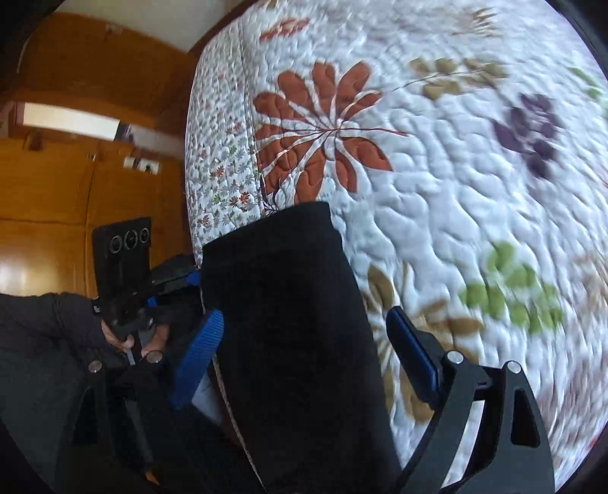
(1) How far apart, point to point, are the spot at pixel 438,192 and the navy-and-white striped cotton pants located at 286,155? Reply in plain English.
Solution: I don't see the navy-and-white striped cotton pants anywhere in the frame.
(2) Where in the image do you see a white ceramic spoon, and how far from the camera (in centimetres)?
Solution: I can't spot any white ceramic spoon.
(3) how far is the bedspread located at 456,182 from the spot at pixel 460,81 in real life
Reply in plain English.
Solution: Between the spot at pixel 460,81 and the bedspread located at 456,182, the distance is 9.6 cm.
